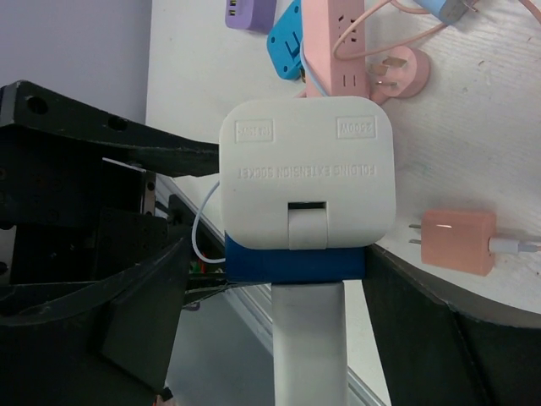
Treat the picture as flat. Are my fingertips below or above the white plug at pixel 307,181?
Below.

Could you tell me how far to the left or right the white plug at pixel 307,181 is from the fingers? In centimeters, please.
Right by 1.2 cm.

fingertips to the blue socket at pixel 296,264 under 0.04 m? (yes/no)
Yes.

